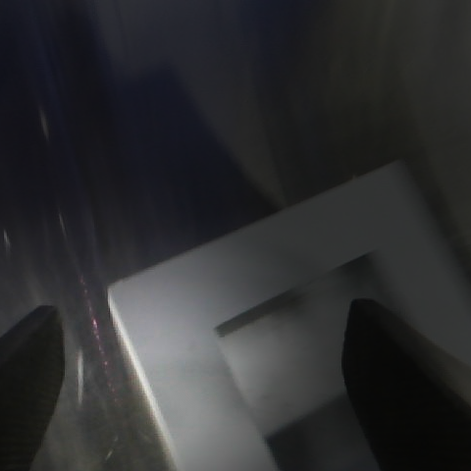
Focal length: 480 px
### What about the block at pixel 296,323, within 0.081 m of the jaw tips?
yep

